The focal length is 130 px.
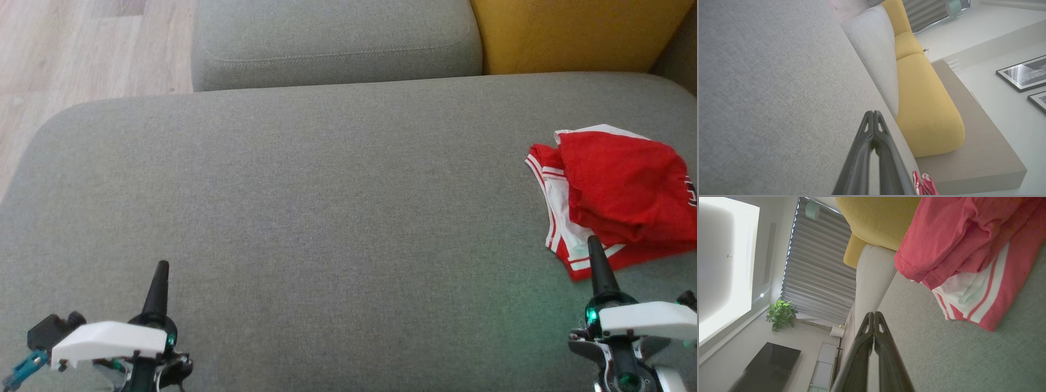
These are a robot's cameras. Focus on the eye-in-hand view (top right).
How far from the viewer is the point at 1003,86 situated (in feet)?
4.404

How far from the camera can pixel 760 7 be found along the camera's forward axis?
0.152 metres

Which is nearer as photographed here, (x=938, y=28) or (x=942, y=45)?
(x=942, y=45)

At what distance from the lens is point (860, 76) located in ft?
1.151

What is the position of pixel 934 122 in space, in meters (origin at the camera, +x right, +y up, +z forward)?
(0.347, -0.110, 0.733)

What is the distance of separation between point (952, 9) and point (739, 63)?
347.0 centimetres

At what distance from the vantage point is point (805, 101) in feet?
0.559

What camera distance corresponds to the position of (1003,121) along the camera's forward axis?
1090 millimetres

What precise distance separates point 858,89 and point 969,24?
2.896 meters

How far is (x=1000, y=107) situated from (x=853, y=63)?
151.6cm

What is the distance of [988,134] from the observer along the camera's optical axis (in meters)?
0.824

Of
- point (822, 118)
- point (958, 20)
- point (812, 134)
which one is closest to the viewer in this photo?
point (812, 134)

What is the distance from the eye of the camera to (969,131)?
0.903 metres

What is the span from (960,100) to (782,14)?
1.314m

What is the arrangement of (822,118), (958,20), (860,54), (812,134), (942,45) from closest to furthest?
(812,134) < (822,118) < (860,54) < (942,45) < (958,20)

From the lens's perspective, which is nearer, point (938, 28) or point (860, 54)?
point (860, 54)

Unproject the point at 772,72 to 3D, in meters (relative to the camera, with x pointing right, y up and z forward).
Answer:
(-0.111, 0.035, 0.144)

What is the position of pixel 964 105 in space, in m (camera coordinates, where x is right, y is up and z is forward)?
(0.765, -0.021, 1.079)

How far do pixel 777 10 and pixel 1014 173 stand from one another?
1.067 meters

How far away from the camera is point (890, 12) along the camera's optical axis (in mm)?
2408

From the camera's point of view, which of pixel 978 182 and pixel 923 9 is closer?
pixel 978 182

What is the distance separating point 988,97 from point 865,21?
1427mm

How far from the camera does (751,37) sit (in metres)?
0.134
